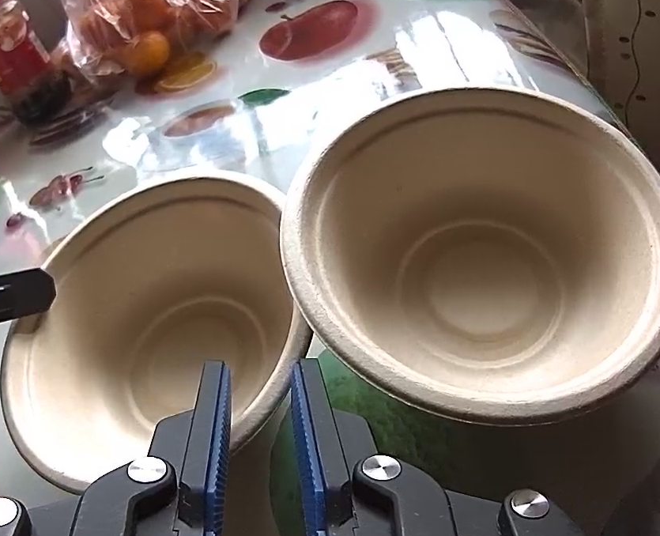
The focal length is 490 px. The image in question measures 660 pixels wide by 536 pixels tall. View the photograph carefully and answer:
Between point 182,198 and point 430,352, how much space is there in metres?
0.116

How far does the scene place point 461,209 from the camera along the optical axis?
19.4 cm

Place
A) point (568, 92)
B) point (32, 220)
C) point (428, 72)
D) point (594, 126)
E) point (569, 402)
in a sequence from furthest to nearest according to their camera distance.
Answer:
point (32, 220), point (428, 72), point (568, 92), point (594, 126), point (569, 402)

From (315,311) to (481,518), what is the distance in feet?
0.230

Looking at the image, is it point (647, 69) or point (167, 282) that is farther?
point (647, 69)

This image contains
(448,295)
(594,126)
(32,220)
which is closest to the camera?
(594,126)

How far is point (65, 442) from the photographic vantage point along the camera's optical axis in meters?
0.149

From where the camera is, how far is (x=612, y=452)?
13.4cm

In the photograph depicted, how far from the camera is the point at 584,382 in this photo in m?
0.106

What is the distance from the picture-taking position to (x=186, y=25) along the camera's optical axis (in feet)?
1.163

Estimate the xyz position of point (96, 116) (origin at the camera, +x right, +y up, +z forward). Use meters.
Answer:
(-0.194, 0.128, 0.360)

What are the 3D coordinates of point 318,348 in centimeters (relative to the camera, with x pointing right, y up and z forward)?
(-0.4, -3.2, 19.1)

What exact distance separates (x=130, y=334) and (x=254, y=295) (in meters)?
0.059

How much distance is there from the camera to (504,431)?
15.2cm

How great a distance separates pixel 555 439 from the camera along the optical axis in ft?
0.473

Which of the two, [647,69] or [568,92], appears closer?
[568,92]

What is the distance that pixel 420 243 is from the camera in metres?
0.197

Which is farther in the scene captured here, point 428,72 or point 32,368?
point 428,72

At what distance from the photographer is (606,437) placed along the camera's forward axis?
138 millimetres

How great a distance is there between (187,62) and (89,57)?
0.095 metres

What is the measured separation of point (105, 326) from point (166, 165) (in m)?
0.133

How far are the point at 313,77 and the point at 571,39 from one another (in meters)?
0.364

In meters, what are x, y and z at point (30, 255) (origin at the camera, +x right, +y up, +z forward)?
(-0.194, 0.007, 0.273)
